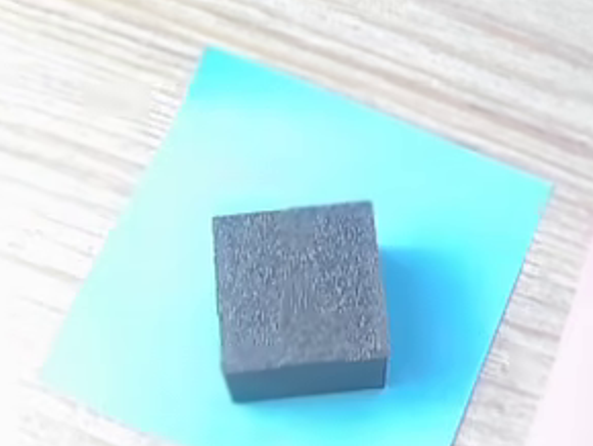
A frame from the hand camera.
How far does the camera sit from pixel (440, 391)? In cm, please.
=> The camera is separated from pixel (440, 391) by 26.0 cm.
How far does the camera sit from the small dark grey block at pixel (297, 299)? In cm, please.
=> The camera is separated from the small dark grey block at pixel (297, 299) by 25.0 cm.
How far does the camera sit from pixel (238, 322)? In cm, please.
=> The camera is separated from pixel (238, 322) by 24.9 cm.
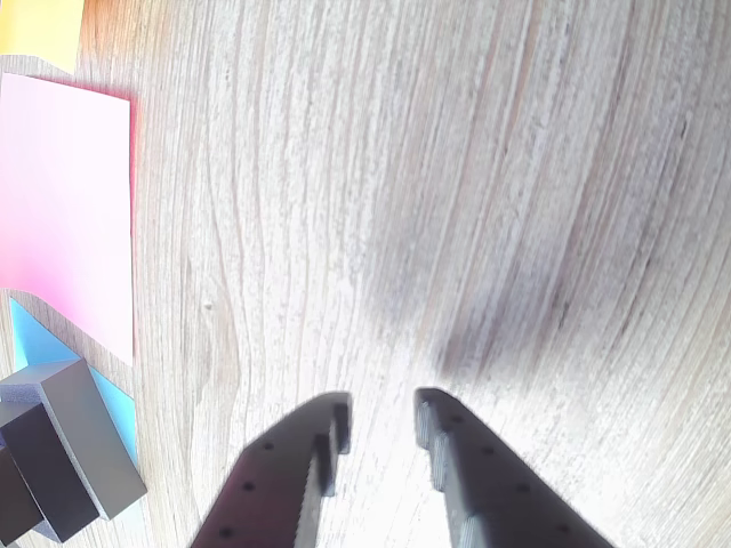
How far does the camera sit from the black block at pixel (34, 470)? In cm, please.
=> The camera is separated from the black block at pixel (34, 470) by 21.0 cm.
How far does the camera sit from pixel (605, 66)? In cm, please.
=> The camera is separated from pixel (605, 66) by 10.1 cm.
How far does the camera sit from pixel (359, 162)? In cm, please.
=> The camera is separated from pixel (359, 162) by 13.6 cm.
